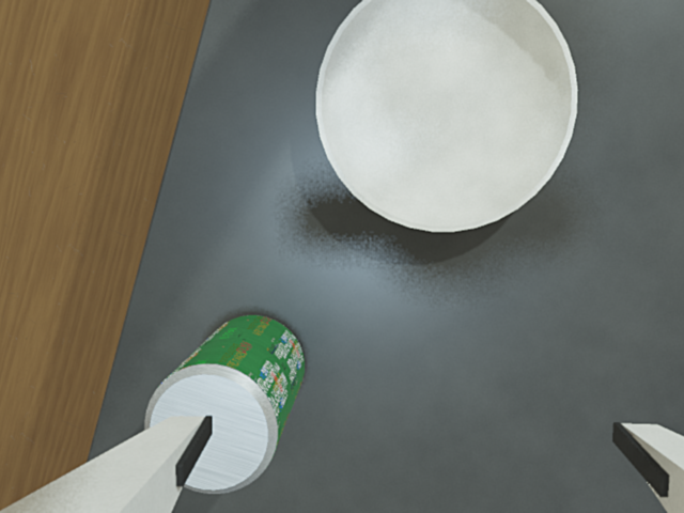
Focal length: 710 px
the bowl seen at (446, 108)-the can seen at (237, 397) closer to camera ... the can
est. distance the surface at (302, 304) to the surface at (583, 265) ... 0.18 m
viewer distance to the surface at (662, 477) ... 0.13 m
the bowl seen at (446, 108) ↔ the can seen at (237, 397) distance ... 0.21 m
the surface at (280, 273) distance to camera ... 0.45 m
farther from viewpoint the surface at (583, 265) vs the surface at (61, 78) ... the surface at (61, 78)
